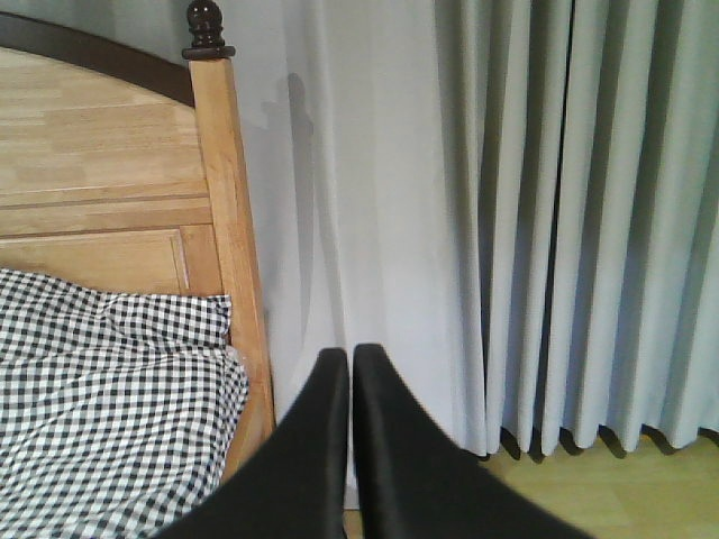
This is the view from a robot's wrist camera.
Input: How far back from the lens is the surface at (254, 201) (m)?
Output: 1.164 m
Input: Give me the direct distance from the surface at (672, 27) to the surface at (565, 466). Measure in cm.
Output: 105.4 cm
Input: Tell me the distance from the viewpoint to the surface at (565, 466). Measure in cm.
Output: 143.5 cm
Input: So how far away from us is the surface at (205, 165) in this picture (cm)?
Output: 100.5 cm
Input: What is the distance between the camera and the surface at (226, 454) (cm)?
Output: 90.9 cm
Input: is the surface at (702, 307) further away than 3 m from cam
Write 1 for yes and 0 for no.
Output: 0
